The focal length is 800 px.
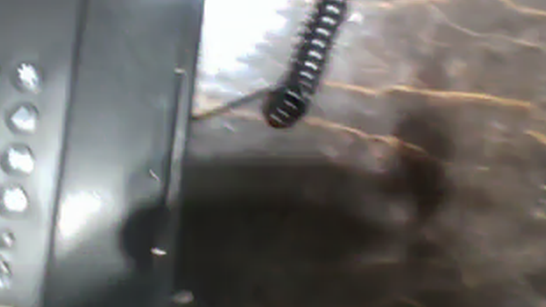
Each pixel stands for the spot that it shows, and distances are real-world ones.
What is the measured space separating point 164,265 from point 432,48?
0.509 feet

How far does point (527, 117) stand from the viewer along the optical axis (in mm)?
381

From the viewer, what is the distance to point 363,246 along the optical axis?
381 mm

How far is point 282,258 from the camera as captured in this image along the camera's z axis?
378 mm

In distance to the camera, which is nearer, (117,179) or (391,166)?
(117,179)

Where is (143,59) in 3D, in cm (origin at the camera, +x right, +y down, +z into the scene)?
(-5.4, -4.0, 33.4)

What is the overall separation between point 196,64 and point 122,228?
7.6 cm

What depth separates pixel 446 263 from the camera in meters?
0.387

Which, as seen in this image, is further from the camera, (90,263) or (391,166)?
(391,166)

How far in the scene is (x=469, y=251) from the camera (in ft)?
1.271

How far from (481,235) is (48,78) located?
21.3cm

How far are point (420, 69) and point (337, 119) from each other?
4.3 centimetres

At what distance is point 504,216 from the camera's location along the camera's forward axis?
0.387 meters

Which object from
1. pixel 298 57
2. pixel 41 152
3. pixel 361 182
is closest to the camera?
pixel 41 152

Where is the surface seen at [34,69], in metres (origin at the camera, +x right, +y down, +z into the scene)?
(-0.098, -0.035, 0.324)

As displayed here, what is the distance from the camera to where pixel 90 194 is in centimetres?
32.4

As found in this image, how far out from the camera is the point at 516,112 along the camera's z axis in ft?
1.246

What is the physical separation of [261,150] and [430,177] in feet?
0.263

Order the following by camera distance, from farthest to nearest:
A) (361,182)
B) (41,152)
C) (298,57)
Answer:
(361,182) > (298,57) > (41,152)

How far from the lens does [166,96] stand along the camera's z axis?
13.12 inches

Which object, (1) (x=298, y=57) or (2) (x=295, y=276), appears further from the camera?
(2) (x=295, y=276)

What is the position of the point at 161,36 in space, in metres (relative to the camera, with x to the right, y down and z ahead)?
(-0.047, -0.049, 0.337)

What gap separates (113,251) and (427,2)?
177 mm
